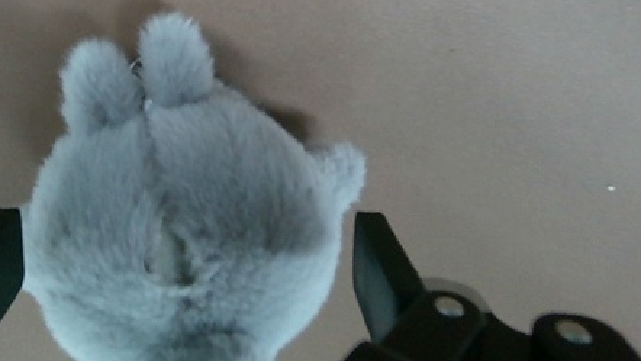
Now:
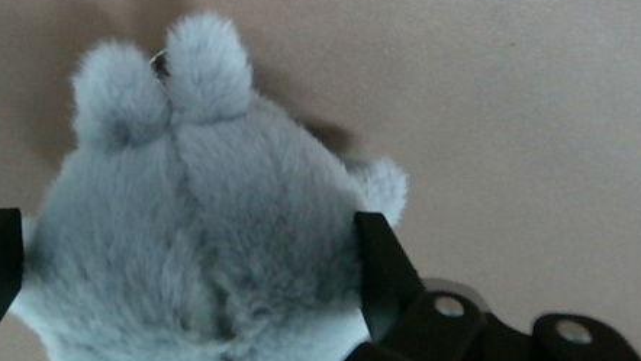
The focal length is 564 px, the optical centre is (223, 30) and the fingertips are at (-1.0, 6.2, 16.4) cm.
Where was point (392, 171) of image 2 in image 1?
[350, 153]
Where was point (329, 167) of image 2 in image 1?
[285, 144]
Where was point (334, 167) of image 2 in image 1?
[290, 144]
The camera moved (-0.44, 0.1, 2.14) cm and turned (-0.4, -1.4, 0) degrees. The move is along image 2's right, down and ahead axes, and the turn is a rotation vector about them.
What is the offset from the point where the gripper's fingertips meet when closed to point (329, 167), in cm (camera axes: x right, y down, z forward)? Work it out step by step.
Same point in image 1: (285, 144)
Lens distortion: small
With the camera's turn undone = (285, 144) rotated by (0.4, 1.4, 0) degrees = (299, 140)
Parallax in x = 299 - 329 = -30 px
Pixels from centre = 299 - 223 = 76 px
Depth = (focal length * move right - pixels from centre * move ahead) / parallax = (564 * (-0.44) - 76 * 2.14) / (-30) = (-248.16 - 162.64) / (-30) = -410.8 / (-30) = 13.7 cm
Right of the camera = (x - centre x) * depth / focal length = (329 - 223) * 13.7 / 564 = 2.6 cm
Down from the camera = (y - centre y) * depth / focal length = (167 - 30) * 13.7 / 564 = 3.3 cm
From the fingertips = (right, down, depth) - fingertips = (2.6, 3.3, 13.7) - (-1.0, 6.2, 16.4) = (3.6, -2.9, -2.7) cm
Between the fingers? no
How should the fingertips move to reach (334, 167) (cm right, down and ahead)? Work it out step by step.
Same point in image 1: (290, 144)
Lens distortion: small
With the camera's turn undone = (290, 144) rotated by (0.4, 1.4, 0) degrees = (304, 140)
Parallax in x = 304 - 334 = -30 px
Pixels from centre = 304 - 223 = 81 px
Depth = (focal length * move right - pixels from centre * move ahead) / parallax = (564 * (-0.44) - 81 * 2.14) / (-30) = (-248.16 - 173.34) / (-30) = -421.5 / (-30) = 14.1 cm
Right of the camera = (x - centre x) * depth / focal length = (334 - 223) * 14.1 / 564 = 2.8 cm
Down from the camera = (y - centre y) * depth / focal length = (167 - 30) * 14.1 / 564 = 3.4 cm
From the fingertips = (right, down, depth) - fingertips = (2.8, 3.4, 14.1) - (-1.0, 6.2, 16.4) = (3.8, -2.8, -2.3) cm
Between the fingers? no
